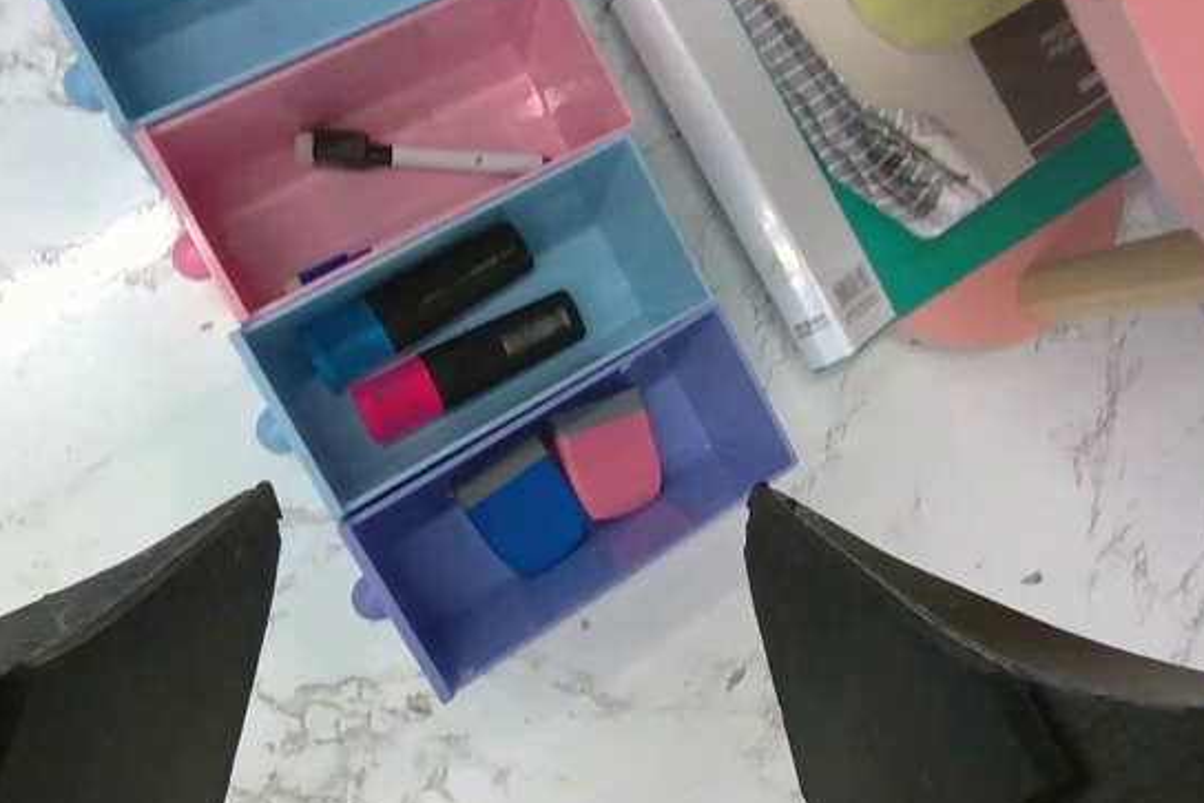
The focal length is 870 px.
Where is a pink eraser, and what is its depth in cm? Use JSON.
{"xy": [607, 461], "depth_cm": 37.5}
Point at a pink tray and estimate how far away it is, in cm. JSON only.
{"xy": [483, 82], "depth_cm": 39.2}
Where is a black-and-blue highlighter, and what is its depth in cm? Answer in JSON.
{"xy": [426, 295], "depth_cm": 36.6}
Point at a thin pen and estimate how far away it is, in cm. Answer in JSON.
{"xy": [426, 155], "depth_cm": 37.7}
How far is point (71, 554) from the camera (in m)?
0.351
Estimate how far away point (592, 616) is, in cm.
39.7
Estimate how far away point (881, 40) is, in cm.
38.7
